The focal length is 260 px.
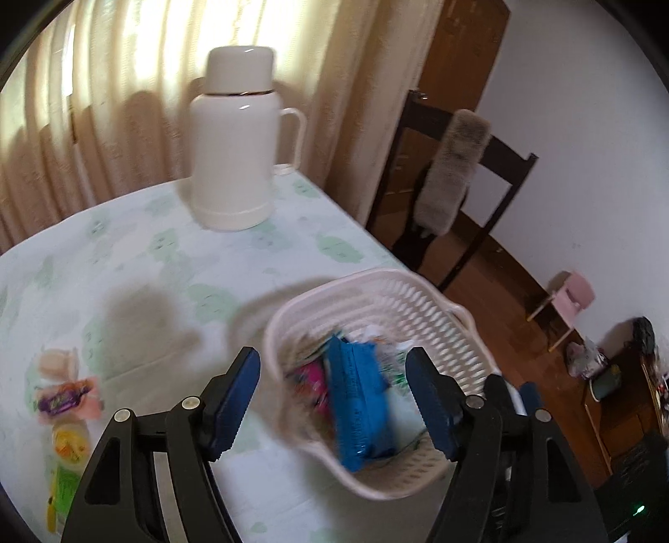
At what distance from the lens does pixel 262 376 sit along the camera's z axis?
0.707 ft

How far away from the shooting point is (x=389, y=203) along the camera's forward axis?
1818 mm

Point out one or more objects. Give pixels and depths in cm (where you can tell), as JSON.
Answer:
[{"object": "white thermos", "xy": [236, 146], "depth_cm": 25.1}, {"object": "blue snack packet", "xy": [359, 401], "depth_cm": 16.0}, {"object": "purple-and-pink candy", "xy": [62, 401]}, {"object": "green packet", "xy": [67, 484]}, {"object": "pale pink basket", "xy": [418, 309], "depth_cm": 24.0}, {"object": "yellow cup", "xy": [70, 442]}]

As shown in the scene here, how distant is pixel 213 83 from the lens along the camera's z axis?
195 mm

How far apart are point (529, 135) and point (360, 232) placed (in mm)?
1943

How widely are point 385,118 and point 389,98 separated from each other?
0.326ft

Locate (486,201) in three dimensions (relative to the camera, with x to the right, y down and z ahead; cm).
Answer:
(126.2, -67.2, 178.2)

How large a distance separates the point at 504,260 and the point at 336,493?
2.198 metres

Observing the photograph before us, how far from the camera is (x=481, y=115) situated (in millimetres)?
1480

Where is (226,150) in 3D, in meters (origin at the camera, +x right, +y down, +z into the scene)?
(-0.123, -0.153, 0.250)

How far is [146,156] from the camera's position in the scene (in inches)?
23.86

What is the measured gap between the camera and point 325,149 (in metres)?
1.029

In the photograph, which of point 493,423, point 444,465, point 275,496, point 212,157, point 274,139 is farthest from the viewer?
point 274,139

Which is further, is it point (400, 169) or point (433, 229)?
point (400, 169)

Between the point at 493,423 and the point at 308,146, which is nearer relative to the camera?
the point at 493,423

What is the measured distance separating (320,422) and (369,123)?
1.107 metres

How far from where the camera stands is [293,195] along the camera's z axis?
420mm

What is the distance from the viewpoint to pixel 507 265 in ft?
5.855
